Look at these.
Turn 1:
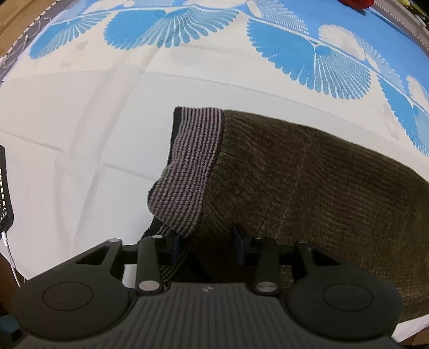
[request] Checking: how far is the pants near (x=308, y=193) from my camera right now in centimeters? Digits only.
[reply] 17
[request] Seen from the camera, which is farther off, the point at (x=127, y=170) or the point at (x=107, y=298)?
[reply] point at (x=127, y=170)
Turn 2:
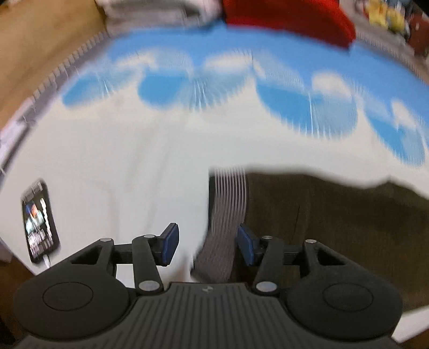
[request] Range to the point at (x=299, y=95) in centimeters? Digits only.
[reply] 42
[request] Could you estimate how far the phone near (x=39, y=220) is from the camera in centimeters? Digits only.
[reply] 28
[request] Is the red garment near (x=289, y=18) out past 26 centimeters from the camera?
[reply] yes
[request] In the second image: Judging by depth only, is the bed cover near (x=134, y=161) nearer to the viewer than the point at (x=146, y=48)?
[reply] yes
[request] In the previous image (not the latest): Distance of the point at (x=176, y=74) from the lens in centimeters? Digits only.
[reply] 25
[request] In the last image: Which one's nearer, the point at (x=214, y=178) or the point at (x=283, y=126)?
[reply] point at (x=214, y=178)
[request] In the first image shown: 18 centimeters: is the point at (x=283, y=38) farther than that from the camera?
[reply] yes
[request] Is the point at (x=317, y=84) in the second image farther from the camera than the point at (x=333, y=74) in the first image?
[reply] yes
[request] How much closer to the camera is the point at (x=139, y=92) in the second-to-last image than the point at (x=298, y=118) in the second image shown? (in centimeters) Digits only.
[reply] 15
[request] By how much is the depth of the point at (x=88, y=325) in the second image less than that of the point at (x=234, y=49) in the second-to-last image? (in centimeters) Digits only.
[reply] 23
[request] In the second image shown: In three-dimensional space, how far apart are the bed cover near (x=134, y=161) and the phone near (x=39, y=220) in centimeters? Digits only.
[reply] 23
